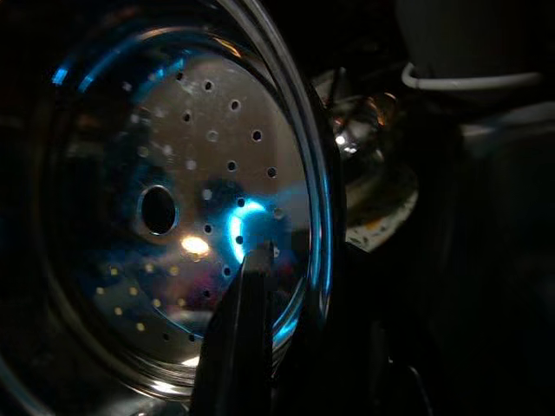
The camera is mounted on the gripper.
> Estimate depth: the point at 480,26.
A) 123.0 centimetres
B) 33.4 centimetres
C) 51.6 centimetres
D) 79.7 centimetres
B) 33.4 centimetres
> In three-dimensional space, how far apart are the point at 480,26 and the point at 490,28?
0.9 centimetres
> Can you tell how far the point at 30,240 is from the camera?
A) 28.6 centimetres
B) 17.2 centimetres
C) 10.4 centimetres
B) 17.2 centimetres
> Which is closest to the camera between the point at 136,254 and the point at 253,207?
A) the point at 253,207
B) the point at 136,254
A) the point at 253,207
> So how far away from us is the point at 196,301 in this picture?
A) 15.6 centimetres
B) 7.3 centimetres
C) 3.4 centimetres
A) 15.6 centimetres
